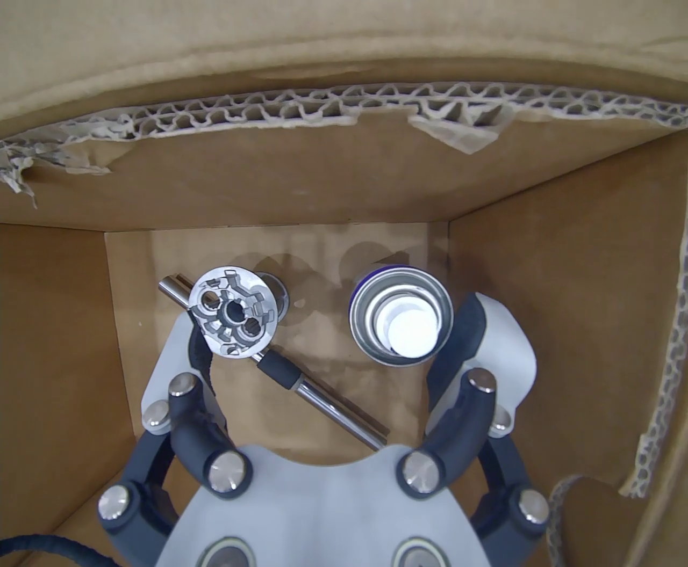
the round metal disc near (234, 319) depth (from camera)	16.1 cm
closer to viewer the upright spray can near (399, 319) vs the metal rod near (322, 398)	the upright spray can
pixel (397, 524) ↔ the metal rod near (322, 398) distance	16.3 cm
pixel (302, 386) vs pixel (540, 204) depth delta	11.2 cm
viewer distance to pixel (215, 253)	21.3 cm
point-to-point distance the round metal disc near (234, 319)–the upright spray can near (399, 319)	10.7 cm
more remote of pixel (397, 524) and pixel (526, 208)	pixel (526, 208)
